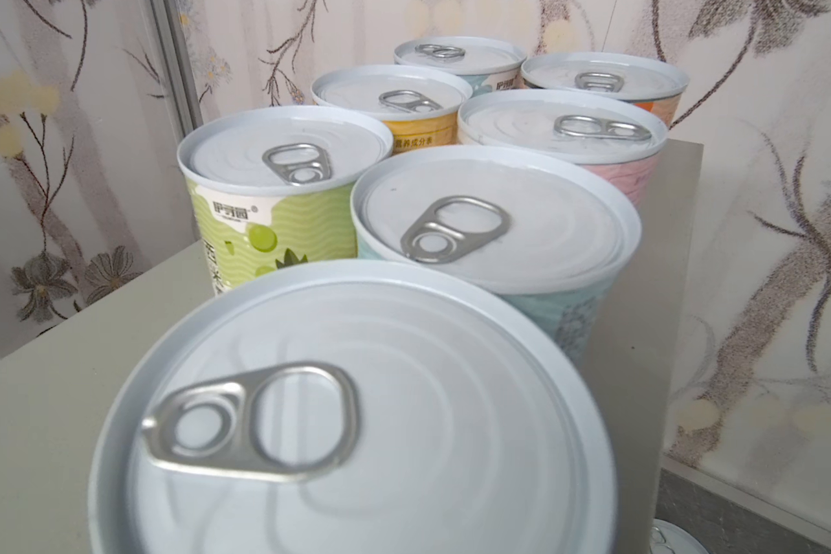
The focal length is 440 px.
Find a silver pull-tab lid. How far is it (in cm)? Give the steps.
Pixel: (232, 455)
Endpoints: (147, 451), (356, 409)
Span in pixels = √((356 - 147)² + (451 - 409)²) = 213 px
Actual span ≈ 3.2 cm
Depth = focal length · actual span / span in pixels = 440 · 3.2 / 213 = 6.6 cm
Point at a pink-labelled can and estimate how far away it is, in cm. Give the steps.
Pixel: (604, 134)
Endpoints: (472, 98), (656, 162)
Span in pixels = √((656 - 472)² + (162 - 98)²) = 195 px
Actual span ≈ 7.6 cm
Depth = focal length · actual span / span in pixels = 440 · 7.6 / 195 = 17.1 cm
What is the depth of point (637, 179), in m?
0.149
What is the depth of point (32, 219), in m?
0.624
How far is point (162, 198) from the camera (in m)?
0.777
